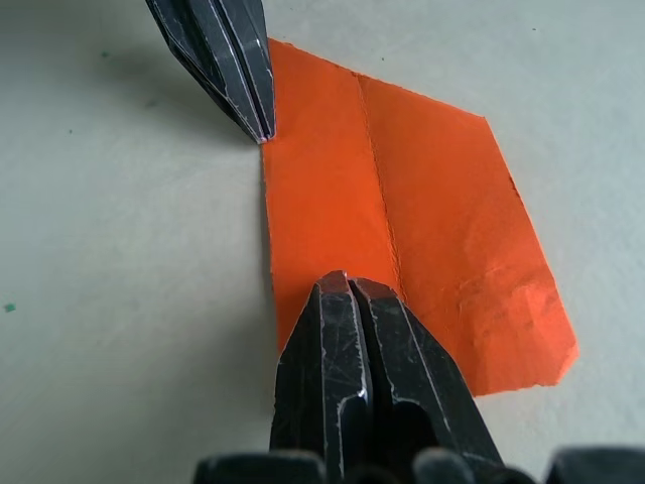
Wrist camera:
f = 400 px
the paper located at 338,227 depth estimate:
120 millimeters
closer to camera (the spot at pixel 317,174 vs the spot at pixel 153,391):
the spot at pixel 153,391
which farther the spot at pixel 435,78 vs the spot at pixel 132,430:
the spot at pixel 435,78
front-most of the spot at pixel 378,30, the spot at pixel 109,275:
the spot at pixel 109,275
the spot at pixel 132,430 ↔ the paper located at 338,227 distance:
78 millimeters
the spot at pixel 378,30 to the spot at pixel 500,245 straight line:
105 millimeters
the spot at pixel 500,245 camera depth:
114 millimeters
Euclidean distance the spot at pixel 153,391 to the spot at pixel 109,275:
39 millimeters
